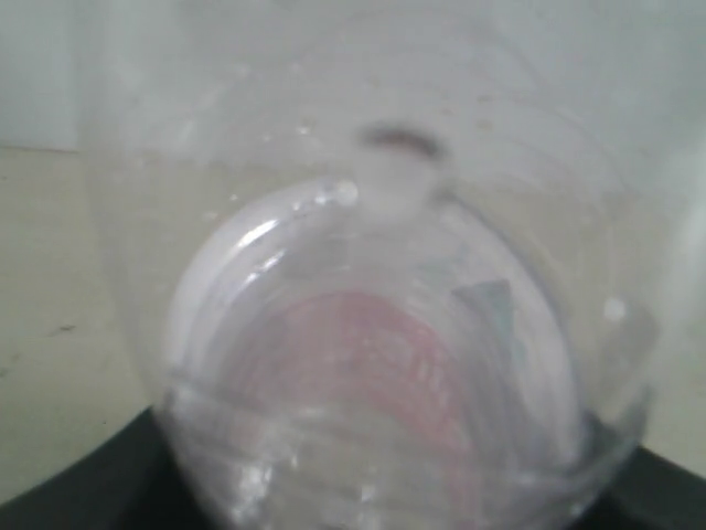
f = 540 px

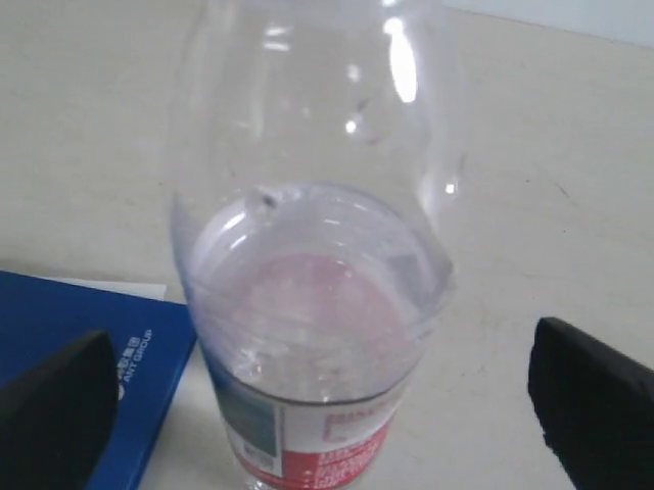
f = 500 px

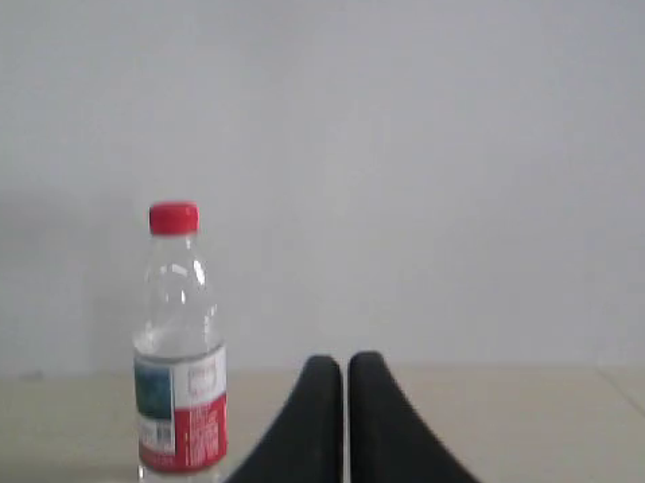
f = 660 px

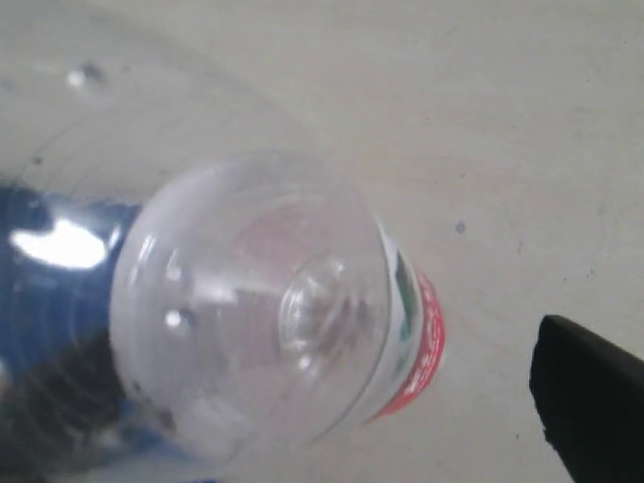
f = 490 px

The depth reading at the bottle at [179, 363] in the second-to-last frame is 44 centimeters.
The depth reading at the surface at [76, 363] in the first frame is 23 centimeters.
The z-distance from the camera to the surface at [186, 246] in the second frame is 28 centimeters.
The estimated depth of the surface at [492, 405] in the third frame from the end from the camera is 24 centimeters.
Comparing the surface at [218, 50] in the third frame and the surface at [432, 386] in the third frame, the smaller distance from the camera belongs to the surface at [218, 50] in the third frame.
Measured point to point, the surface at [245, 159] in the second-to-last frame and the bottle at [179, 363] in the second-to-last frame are 23 centimeters apart.
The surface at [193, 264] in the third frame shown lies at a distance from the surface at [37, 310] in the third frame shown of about 28 centimeters.
